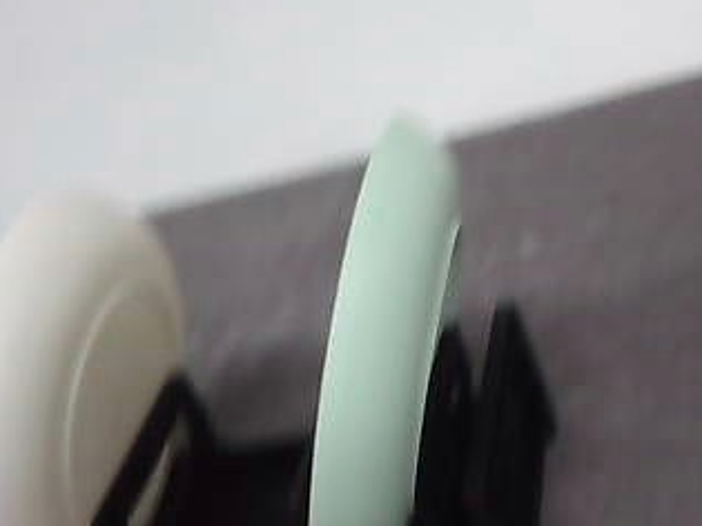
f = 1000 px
Operator: Say the depth of pixel [141, 330]. Report lengths in m.
Robot: 0.475
Operator: Say the depth of pixel [161, 511]. Report lengths in m.
Robot: 0.493
Operator: Say the depth of pixel [431, 250]. Report lengths in m.
Robot: 0.340
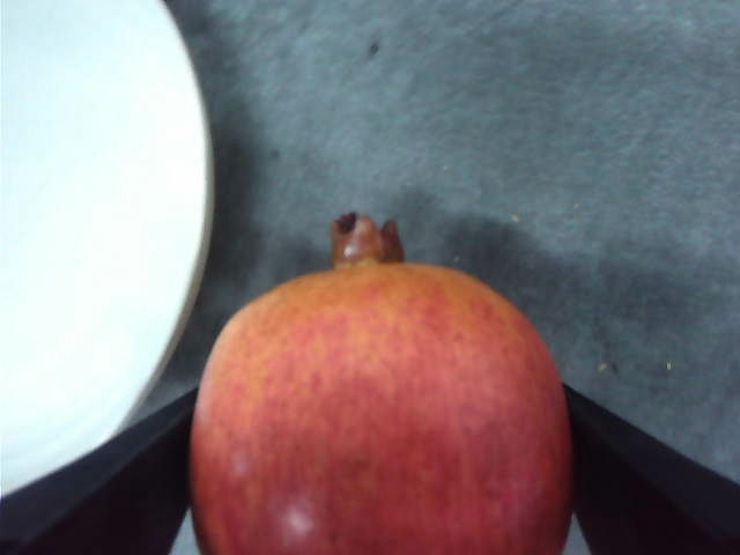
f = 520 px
Operator: Say the depth of pixel [126, 252]. Report lengths in m.
Robot: 0.161
Operator: Say the depth of pixel [50, 212]. Report lengths in m.
Robot: 0.171
Operator: Say the depth of pixel [538, 276]. Report lengths in m.
Robot: 0.143
